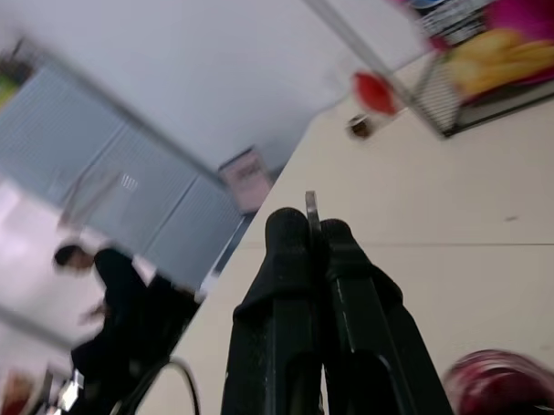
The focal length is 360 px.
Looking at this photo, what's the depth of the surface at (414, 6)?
34.9 cm
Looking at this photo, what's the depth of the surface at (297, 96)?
89.8 cm
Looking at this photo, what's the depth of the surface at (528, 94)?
36.7 cm
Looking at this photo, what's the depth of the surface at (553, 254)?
25.5 cm
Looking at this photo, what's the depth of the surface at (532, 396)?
14.9 cm
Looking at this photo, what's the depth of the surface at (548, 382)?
14.7 cm
